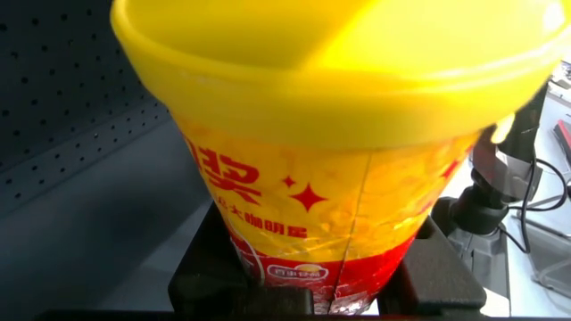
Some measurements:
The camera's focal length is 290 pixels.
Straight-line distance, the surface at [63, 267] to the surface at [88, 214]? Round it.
~6 centimetres
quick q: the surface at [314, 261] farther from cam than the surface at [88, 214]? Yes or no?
no
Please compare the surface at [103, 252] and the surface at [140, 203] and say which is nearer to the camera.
the surface at [103, 252]
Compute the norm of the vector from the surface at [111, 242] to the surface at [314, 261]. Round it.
~31 centimetres
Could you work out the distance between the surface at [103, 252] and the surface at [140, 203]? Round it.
~7 centimetres
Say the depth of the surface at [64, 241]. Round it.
~29 centimetres
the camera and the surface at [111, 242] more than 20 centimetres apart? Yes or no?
yes
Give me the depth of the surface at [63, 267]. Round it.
~27 centimetres
